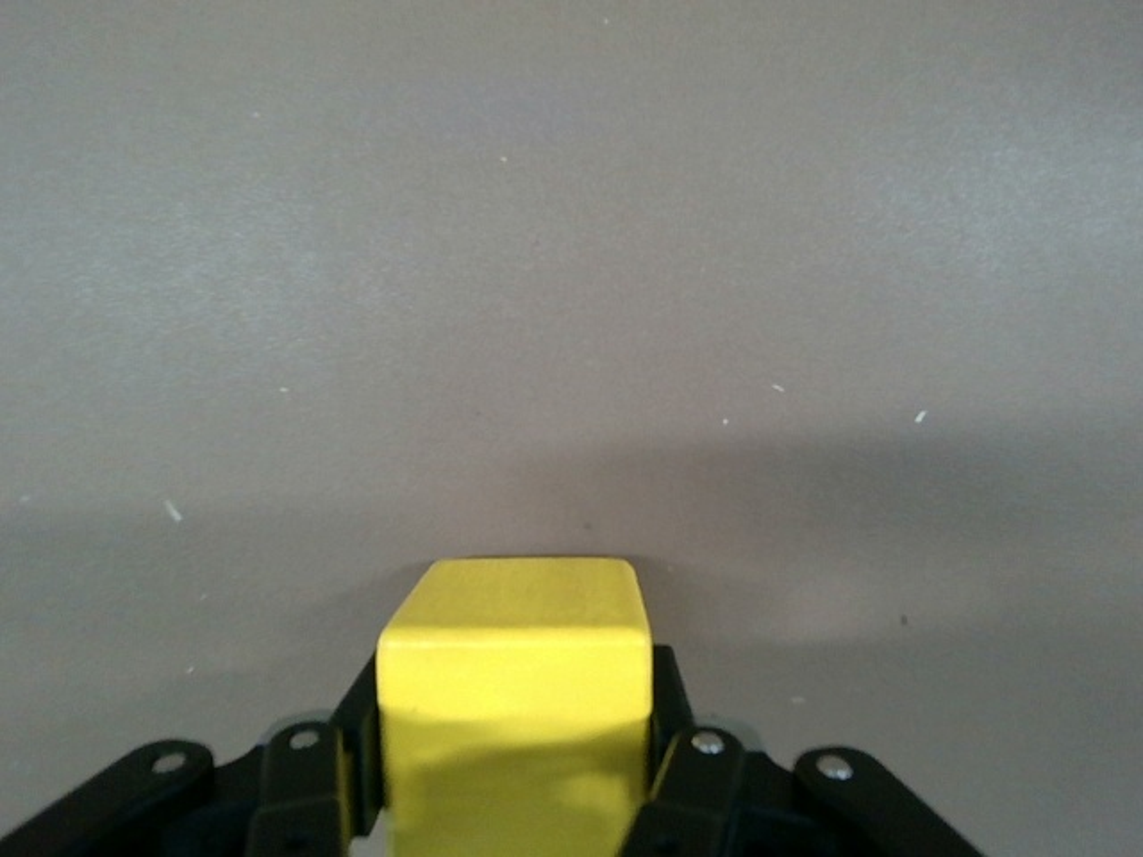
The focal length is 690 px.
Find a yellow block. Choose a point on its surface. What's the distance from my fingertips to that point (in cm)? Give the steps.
Where the fingertips would meet: at (530, 682), depth ≈ 16.4 cm
Yellow block: at (513, 661), depth ≈ 12.4 cm
Forward = object depth - fingertip depth = 12.4 - 16.4 = -4.0 cm
Right of the fingertips ≈ 0.0 cm
Down from the fingertips ≈ -1.8 cm
Total distance = √(forward² + right² + down²) = √((-4.0)² + 0.0² + (-1.8)²) = 4.4 cm
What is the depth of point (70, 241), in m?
0.170
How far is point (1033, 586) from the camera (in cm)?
17.6
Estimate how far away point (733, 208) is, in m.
0.167
